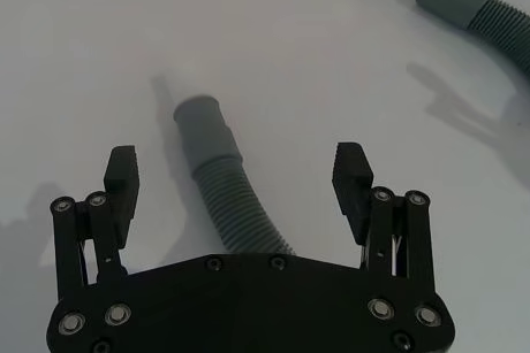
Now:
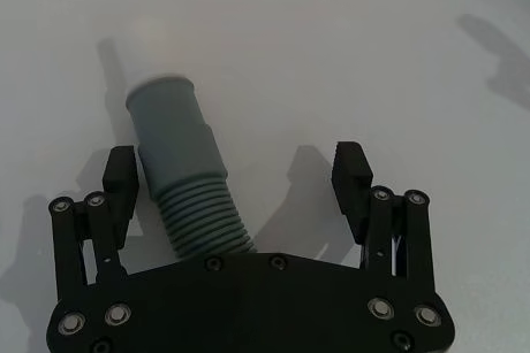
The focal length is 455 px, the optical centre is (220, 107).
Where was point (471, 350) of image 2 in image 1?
hidden
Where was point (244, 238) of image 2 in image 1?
[259, 207]
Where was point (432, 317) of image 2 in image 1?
on the gripper
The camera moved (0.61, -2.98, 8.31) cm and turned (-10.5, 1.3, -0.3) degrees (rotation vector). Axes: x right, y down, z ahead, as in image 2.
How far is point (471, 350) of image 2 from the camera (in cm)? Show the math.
Same point in image 1: hidden, so can't triangulate
Depth by eye ≈ 14.8 cm
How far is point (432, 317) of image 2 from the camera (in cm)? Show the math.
Same point in image 1: it moves with the camera, so can't triangulate
Depth by eye ≈ 9.9 cm
